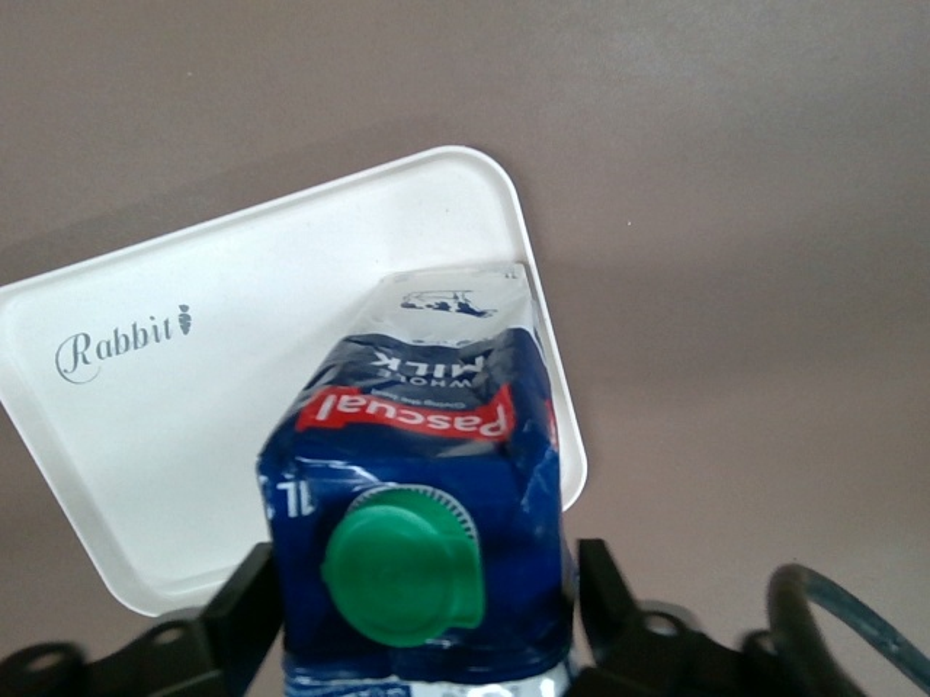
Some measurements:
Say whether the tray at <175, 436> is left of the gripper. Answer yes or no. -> Yes.
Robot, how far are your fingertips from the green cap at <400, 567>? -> 4.7 centimeters.
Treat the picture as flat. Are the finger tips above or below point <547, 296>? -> Below.
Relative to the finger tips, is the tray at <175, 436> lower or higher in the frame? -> Higher.
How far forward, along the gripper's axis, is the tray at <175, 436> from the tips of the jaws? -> 16.4 centimeters.
